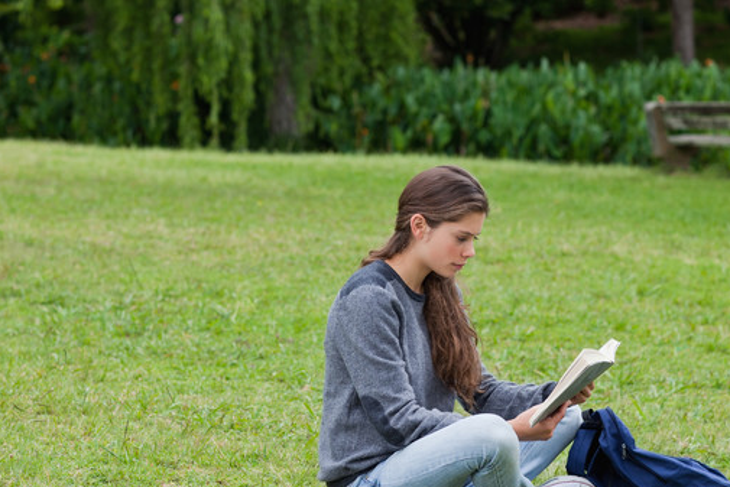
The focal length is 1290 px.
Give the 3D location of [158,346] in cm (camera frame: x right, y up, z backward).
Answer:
(-104, -51, -650)

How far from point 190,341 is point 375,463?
288cm

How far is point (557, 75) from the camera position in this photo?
16.8 meters

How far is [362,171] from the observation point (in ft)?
45.8

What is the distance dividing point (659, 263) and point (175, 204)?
14.5ft

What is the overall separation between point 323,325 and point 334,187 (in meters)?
5.88

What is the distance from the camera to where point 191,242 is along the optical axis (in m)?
9.57

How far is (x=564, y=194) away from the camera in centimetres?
1284

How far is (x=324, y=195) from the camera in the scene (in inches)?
484

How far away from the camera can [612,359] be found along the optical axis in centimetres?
346

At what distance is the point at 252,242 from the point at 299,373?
3.66 meters

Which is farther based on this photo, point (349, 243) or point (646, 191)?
point (646, 191)

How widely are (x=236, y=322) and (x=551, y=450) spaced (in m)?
3.08

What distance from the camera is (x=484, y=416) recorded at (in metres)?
3.70

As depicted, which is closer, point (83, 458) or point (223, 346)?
point (83, 458)

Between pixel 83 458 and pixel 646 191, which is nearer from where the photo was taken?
pixel 83 458

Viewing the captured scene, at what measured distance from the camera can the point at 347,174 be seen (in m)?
13.8

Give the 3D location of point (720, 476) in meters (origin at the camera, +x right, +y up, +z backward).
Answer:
(1.14, -0.75, -4.13)

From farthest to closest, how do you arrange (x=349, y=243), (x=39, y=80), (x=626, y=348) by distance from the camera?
(x=39, y=80) → (x=349, y=243) → (x=626, y=348)

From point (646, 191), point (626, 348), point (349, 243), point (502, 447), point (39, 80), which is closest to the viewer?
point (502, 447)

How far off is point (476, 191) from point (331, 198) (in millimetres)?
8330

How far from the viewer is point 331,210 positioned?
11325 millimetres

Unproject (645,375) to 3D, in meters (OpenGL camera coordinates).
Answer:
(1.35, -0.63, -6.20)
